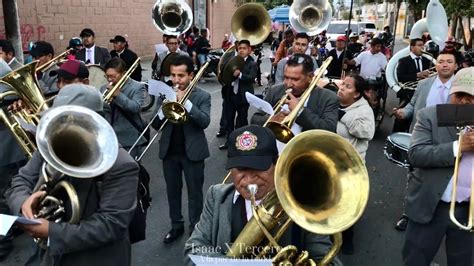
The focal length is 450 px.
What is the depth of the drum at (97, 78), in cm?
501.6
